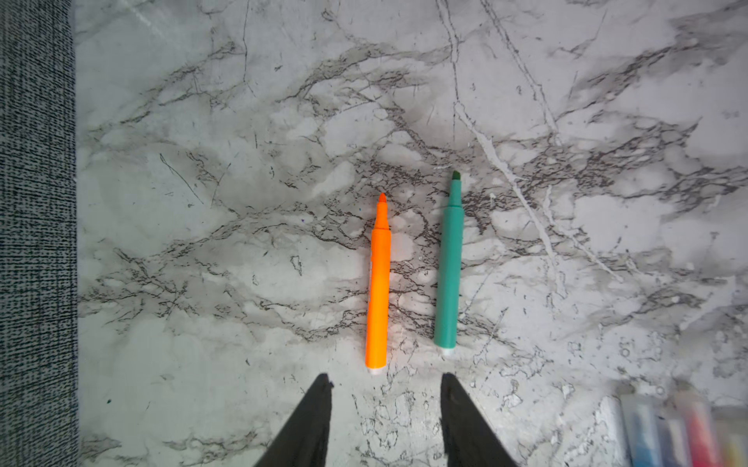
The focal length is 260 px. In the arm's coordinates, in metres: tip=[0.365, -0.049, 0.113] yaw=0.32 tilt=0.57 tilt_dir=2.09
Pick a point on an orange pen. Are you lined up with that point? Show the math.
Orange pen: pixel (378, 315)
Where the gripper would land: (400, 321)
Gap right in the picture: about -0.015 m
Gap up in the picture: about 0.006 m
Picture right, in the arm's axes = (cos(yaw), sin(yaw)) = (cos(0.32), sin(0.32)) = (0.949, 0.315)
Picture up, in the arm's axes = (-sin(yaw), cos(yaw)) = (-0.315, 0.949)
Move = gap right * picture right + gap up * picture up = -0.015 * (0.949, 0.315) + 0.006 * (-0.315, 0.949) = (-0.016, 0.001) m
Target = tip + move = (0.365, -0.049) + (-0.016, 0.001) = (0.349, -0.048) m
Distance to move = sqrt((-0.016)^2 + 0.001^2) = 0.016 m
Lined up (within 0.02 m)? 0.016 < 0.02, so yes
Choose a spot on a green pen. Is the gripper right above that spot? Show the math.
Green pen: pixel (450, 258)
Where the gripper would land: (400, 321)
Gap right in the picture: about 0.037 m
Gap up in the picture: about 0.044 m
Picture right, in the arm's axes = (cos(yaw), sin(yaw)) = (cos(0.32), sin(0.32)) = (0.949, 0.315)
Picture up, in the arm's axes = (-sin(yaw), cos(yaw)) = (-0.315, 0.949)
Move = gap right * picture right + gap up * picture up = 0.037 * (0.949, 0.315) + 0.044 * (-0.315, 0.949) = (0.021, 0.053) m
Target = tip + move = (0.365, -0.049) + (0.021, 0.053) = (0.386, 0.004) m
Distance to move = sqrt(0.021^2 + 0.053^2) = 0.057 m
Lined up (within 0.02 m)? 0.057 >= 0.02, so no
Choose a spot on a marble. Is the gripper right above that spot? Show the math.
Marble: pixel (258, 112)
Where the gripper would land: (400, 321)
Gap right in the picture: about -0.118 m
Gap up in the picture: about 0.161 m
Picture right, in the arm's axes = (cos(yaw), sin(yaw)) = (cos(0.32), sin(0.32)) = (0.949, 0.315)
Picture up, in the arm's axes = (-sin(yaw), cos(yaw)) = (-0.315, 0.949)
Move = gap right * picture right + gap up * picture up = -0.118 * (0.949, 0.315) + 0.161 * (-0.315, 0.949) = (-0.163, 0.116) m
Target = tip + move = (0.365, -0.049) + (-0.163, 0.116) = (0.202, 0.067) m
Distance to move = sqrt((-0.163)^2 + 0.116^2) = 0.200 m
Lined up (within 0.02 m)? 0.200 >= 0.02, so no
